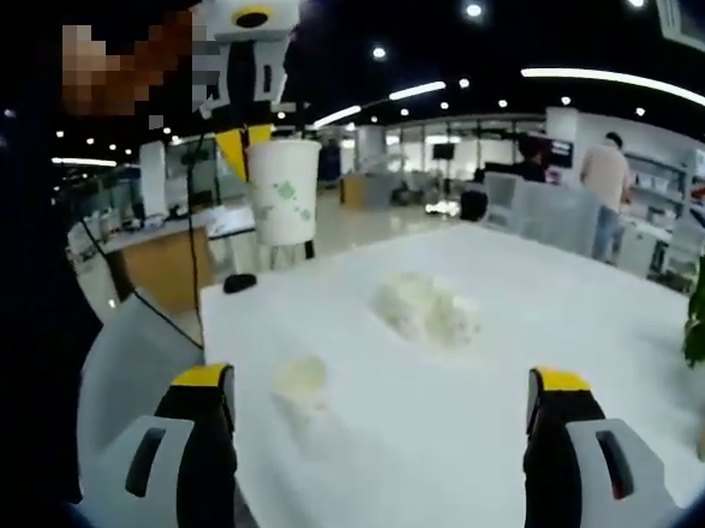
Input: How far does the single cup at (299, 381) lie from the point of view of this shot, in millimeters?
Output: 245 mm
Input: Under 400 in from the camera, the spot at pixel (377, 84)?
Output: yes
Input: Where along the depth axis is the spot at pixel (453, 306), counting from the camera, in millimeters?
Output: 364 mm
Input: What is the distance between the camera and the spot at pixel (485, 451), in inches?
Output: 7.9 in
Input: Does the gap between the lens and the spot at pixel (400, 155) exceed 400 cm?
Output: yes
